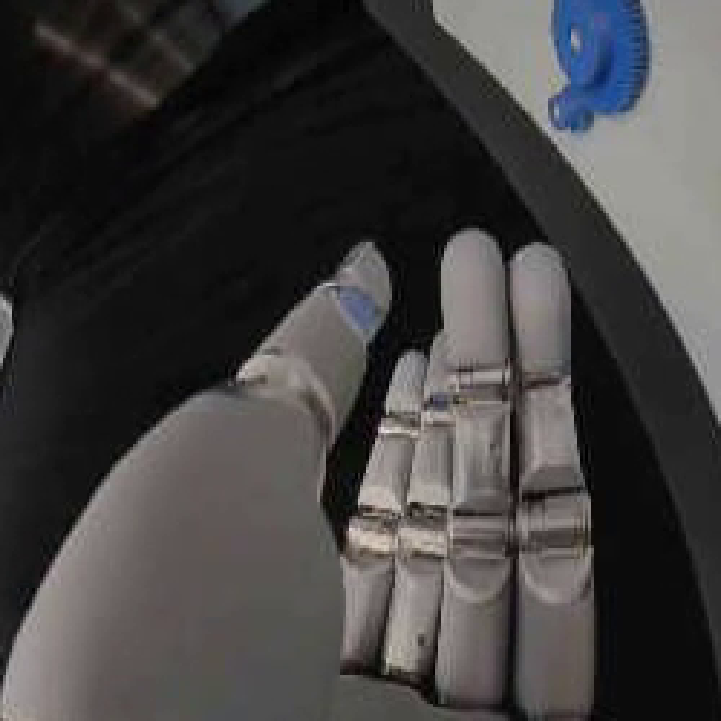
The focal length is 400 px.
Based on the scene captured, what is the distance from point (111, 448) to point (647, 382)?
1.104 metres

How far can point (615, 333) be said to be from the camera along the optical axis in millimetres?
248

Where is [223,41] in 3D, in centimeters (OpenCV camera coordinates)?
(-40.2, -84.6, 108.7)

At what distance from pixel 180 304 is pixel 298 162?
46.8cm

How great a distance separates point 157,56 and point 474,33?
1218 millimetres

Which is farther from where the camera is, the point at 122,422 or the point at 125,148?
the point at 125,148

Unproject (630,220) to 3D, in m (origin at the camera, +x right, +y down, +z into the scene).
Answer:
(0.147, -0.065, 0.187)

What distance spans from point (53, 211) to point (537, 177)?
176.4 cm

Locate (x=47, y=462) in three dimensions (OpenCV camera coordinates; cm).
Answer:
(-99.7, 23.0, 96.9)

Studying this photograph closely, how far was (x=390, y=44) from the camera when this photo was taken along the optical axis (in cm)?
120.2

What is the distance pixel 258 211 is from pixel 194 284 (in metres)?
0.240

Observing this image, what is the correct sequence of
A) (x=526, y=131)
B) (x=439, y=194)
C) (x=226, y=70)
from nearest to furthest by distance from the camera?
(x=526, y=131), (x=439, y=194), (x=226, y=70)

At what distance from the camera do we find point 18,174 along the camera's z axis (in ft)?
3.696

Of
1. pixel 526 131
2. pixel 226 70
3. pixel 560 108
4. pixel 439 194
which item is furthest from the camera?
pixel 226 70

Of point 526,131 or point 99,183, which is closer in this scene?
point 526,131

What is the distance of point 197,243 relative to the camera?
1.093 m

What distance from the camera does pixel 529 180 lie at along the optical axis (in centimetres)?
31.2

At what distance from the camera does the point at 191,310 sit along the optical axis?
3.255 ft

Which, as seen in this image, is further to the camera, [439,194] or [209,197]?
[209,197]

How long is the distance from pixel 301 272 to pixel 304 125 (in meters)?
0.485

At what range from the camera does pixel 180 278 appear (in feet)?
3.469

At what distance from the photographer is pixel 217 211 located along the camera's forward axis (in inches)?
44.00

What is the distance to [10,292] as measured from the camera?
145.8 centimetres
